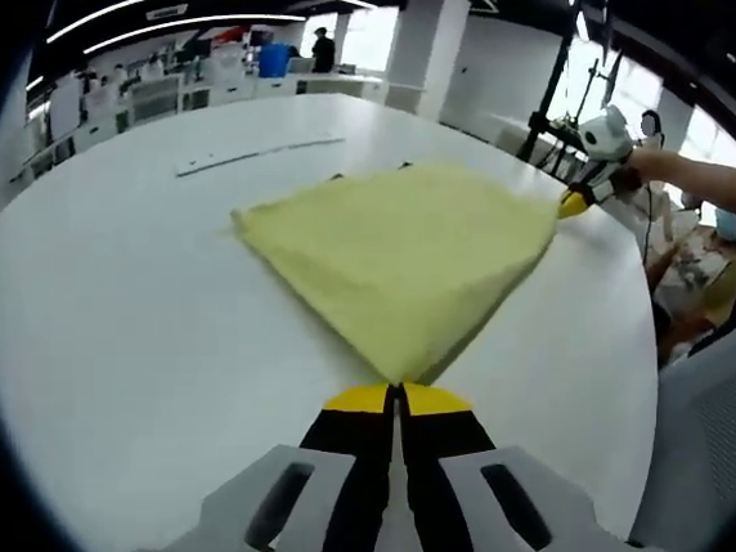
Prompt: Depth-wise, which is further back, the thin white strip at (257, 156) or the yellow garment at (403, 242)?
Response: thin white strip

Prompt: Seen from the camera, which is farther off, point (209, 331) or point (584, 295)?
Response: point (584, 295)

Prompt: Depth to point (349, 142), please. Report lengths in centimeters. Round it. Just the number.
Response: 43

